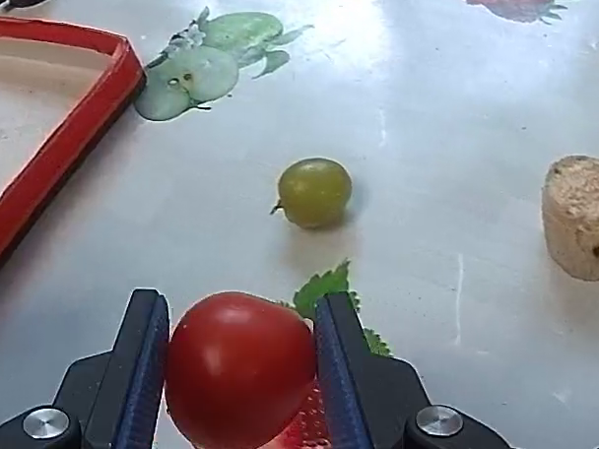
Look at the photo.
Q: If the rule is 'grab the tomato seen at x=239, y=356 unless it is closer to the camera than the green fruit seen at x=316, y=187', should the tomato seen at x=239, y=356 be grabbed?
A: No
Q: If a background remover erased everything farther away than the nearer of the tomato seen at x=239, y=356 and the green fruit seen at x=316, y=187, would the tomato seen at x=239, y=356 be erased?
A: No
